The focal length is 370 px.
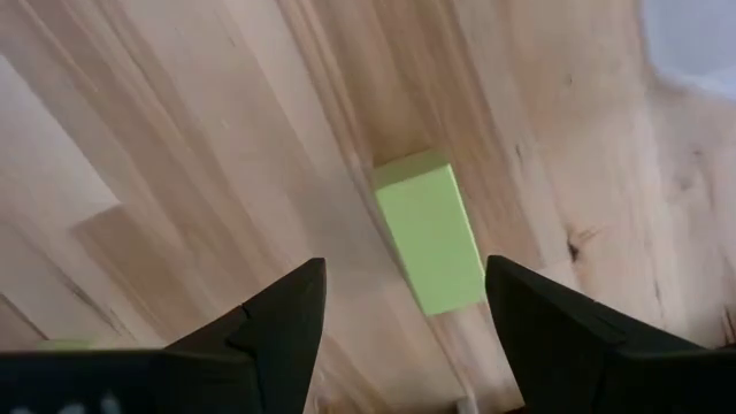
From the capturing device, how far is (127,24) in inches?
5.64

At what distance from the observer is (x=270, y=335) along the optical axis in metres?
0.065

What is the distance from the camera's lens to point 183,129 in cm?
15.9

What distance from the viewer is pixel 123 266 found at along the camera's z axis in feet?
0.605

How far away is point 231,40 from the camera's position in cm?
14.6

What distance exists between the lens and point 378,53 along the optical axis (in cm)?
14.8

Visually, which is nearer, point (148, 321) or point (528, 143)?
point (528, 143)

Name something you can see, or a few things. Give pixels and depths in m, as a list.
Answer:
- green block (431, 235): 0.143 m

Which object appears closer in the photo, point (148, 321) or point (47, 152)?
point (47, 152)

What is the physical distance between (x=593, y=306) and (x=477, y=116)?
0.102m

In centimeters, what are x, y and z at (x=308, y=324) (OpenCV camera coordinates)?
(-1.5, 2.7, 8.7)

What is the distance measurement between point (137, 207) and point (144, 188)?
0.037 feet

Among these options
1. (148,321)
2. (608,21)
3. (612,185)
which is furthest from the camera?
(148,321)

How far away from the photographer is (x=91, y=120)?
0.515 feet

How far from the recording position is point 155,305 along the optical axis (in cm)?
19.3

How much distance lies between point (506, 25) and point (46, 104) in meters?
0.191

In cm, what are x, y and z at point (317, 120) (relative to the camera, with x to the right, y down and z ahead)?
(-2.4, -3.7, 15.8)

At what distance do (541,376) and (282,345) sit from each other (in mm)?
53
